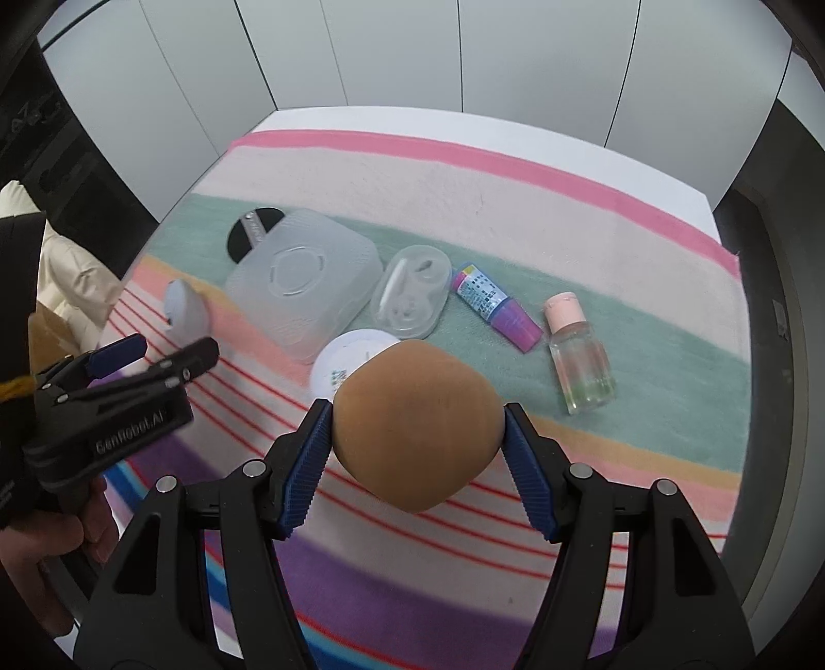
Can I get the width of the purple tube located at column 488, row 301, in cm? 1.7 cm
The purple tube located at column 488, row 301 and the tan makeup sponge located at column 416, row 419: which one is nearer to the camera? the tan makeup sponge
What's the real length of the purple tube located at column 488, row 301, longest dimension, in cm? 5.7 cm
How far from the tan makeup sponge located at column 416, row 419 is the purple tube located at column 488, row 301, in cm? 8.3 cm
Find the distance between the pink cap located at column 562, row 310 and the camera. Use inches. 5.9 in
